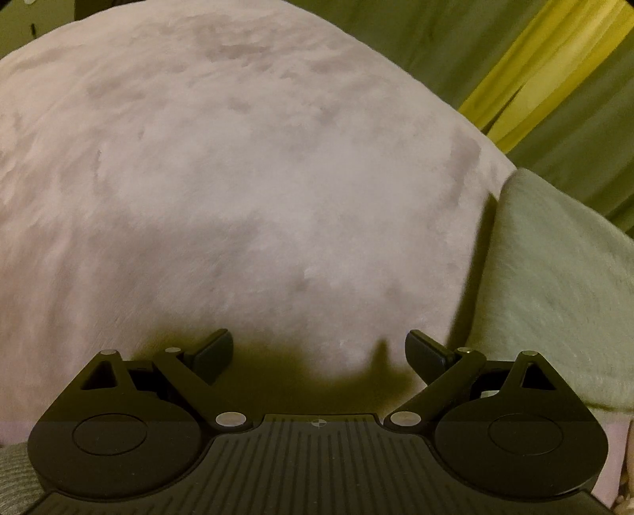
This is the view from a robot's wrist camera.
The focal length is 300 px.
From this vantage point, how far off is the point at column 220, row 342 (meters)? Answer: 0.120 m
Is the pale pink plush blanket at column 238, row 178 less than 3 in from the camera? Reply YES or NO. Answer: NO
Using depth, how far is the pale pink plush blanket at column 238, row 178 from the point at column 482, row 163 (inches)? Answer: 12.9 in
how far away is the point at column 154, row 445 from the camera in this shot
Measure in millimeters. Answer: 47 mm
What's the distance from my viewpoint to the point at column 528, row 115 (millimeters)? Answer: 808 mm
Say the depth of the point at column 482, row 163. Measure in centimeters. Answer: 34.7 cm
